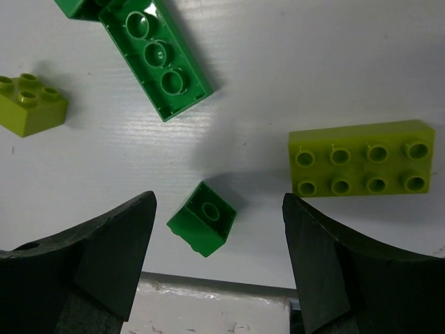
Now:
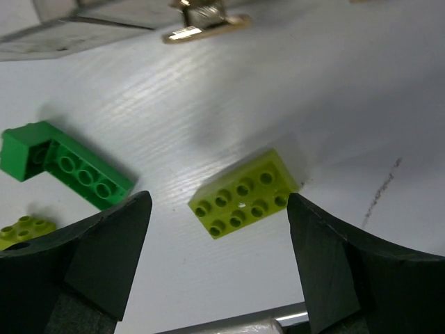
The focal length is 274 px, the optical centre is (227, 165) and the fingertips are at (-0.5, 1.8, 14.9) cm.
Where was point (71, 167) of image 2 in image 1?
[142, 32]
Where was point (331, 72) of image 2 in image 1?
out of view
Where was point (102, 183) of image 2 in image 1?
[175, 71]
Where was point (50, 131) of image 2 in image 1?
out of view
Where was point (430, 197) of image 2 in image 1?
out of view
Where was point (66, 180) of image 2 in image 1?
[123, 48]
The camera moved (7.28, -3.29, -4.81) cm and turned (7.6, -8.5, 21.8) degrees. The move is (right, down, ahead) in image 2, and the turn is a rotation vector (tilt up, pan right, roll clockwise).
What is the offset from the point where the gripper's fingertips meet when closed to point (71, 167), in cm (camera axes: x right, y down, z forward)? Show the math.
Match in image 1: (142, 32)
Lens distortion: small
Corrected for the turn = (142, 32) rotated by (-7.6, 8.5, -21.8) degrees = (154, 108)
Shift in x = 154 - 71 = 83 px
Pixels from centre = 154 - 227 = -73 px
Depth = (focal length * move right - pixels from centre * move ahead) / shift = (274 * 7.28 - (-73) * (-4.81)) / 83 = (1994.72 - 351.13) / 83 = 1643.59 / 83 = 19.8 cm
Right of the camera = (x - centre x) * depth / focal length = (71 - 227) * 19.8 / 274 = -11.3 cm
Down from the camera = (y - centre y) * depth / focal length = (167 - 165) * 19.8 / 274 = 0.1 cm
Offset = (right, down, depth) - fingertips = (-11.3, 0.1, 19.8) - (-0.5, 1.8, 14.9) = (-10.8, -1.7, 4.9) cm
If I closed now, would that point be between the fingertips? no
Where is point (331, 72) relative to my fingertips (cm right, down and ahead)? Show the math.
Match in image 1: out of view, so can't triangulate
Depth by eye: about 14.5 cm
Right of the camera = (x - centre x) * depth / focal length = (331 - 227) * 14.5 / 274 = 5.5 cm
Down from the camera = (y - centre y) * depth / focal length = (72 - 165) * 14.5 / 274 = -4.9 cm
Offset = (right, down, depth) - fingertips = (5.5, -4.9, 14.5) - (-0.5, 1.8, 14.9) = (6.0, -6.7, -0.4) cm
If I closed now, would that point be between the fingertips? no
